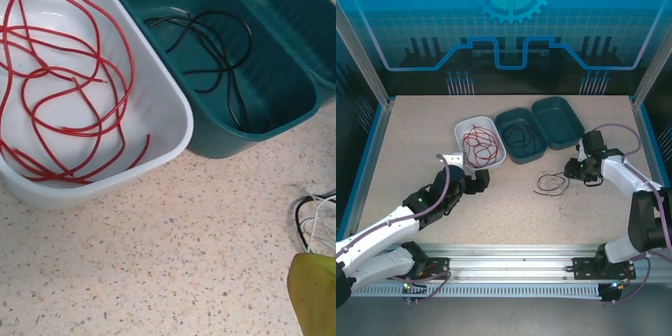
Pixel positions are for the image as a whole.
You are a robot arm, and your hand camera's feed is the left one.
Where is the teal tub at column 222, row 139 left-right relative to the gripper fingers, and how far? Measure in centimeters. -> Just about 8.4 cm right.
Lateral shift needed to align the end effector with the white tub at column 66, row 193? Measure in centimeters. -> Just about 3.9 cm left.
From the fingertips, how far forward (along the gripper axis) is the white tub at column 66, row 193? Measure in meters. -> 0.101 m along the approach axis.
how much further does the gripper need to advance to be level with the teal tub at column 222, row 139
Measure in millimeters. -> 194 mm in the pointing direction.
